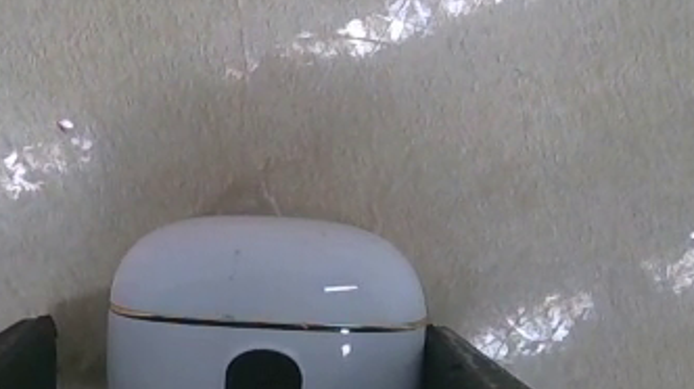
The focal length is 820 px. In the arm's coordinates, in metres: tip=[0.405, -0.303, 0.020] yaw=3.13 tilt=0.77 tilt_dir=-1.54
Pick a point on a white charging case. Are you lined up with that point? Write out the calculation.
White charging case: pixel (262, 333)
Going straight down, the gripper lands at: (233, 337)
Offset right in the picture ≈ 0.007 m
Offset up in the picture ≈ 0.006 m
Picture right, in the arm's axes = (cos(yaw), sin(yaw)) = (cos(3.13), sin(3.13)) = (-1.000, 0.012)
Picture up, in the arm's axes = (-sin(yaw), cos(yaw)) = (-0.012, -1.000)
Move = offset right × picture right + offset up × picture up = 0.007 × (-1.000, 0.012) + 0.006 × (-0.012, -1.000) = (-0.007, -0.006) m
New position = tip + move = (0.405, -0.303) + (-0.007, -0.006) = (0.398, -0.309) m
Distance to move = √((-0.007)² + (-0.006)²) = 0.009 m
Lined up (within 0.02 m)? 0.009 < 0.02, so yes
